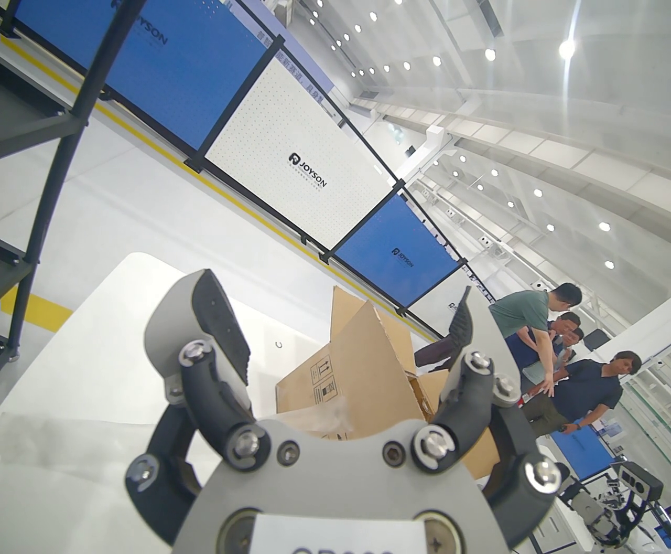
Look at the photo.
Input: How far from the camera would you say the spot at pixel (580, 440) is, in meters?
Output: roughly 4.202 m
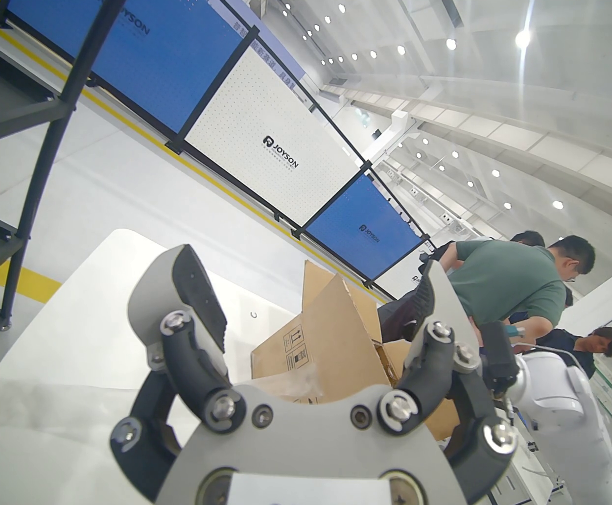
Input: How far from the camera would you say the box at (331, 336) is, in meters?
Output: roughly 0.357 m
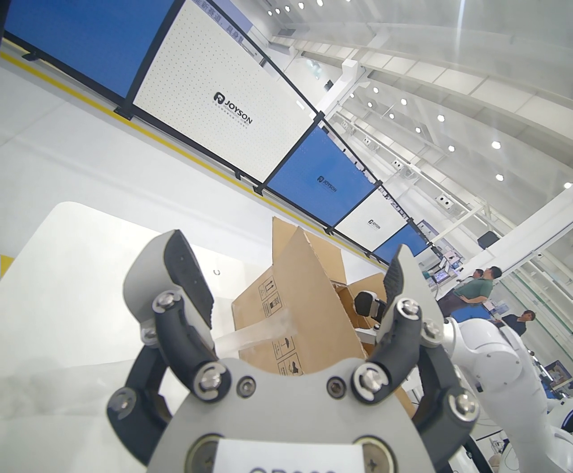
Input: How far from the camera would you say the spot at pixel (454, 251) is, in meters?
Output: roughly 7.190 m
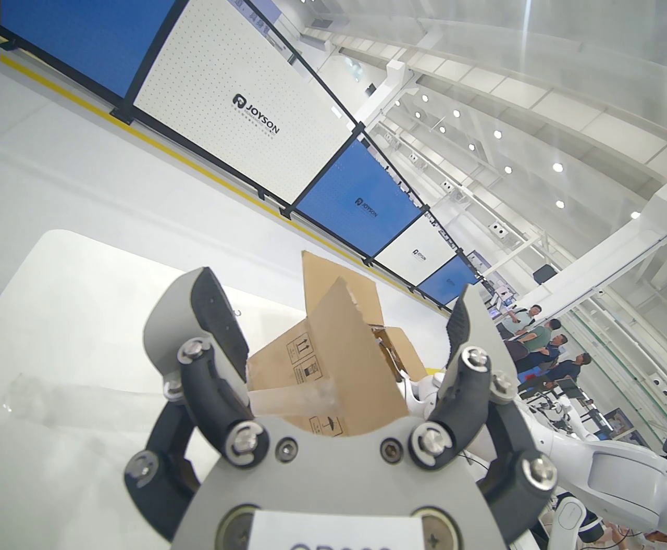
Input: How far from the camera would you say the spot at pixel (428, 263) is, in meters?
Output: roughly 4.173 m
